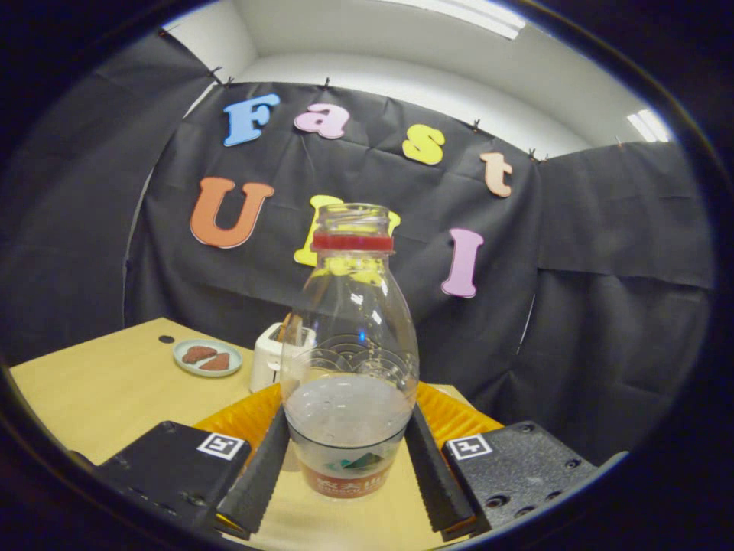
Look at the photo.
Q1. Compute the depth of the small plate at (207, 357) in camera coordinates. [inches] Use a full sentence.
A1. The small plate at (207, 357) sits 21.4 in from the camera.

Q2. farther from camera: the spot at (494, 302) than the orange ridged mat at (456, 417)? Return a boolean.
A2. true

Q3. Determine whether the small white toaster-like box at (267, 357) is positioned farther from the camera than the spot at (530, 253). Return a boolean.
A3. false

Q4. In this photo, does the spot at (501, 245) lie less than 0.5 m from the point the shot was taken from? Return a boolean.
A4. false

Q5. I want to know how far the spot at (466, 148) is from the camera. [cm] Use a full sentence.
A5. Relative to the camera, the spot at (466, 148) sits at a depth of 99.4 cm.

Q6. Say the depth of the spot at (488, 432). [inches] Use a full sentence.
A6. Seen from the camera, the spot at (488, 432) lies at a depth of 2.6 in.

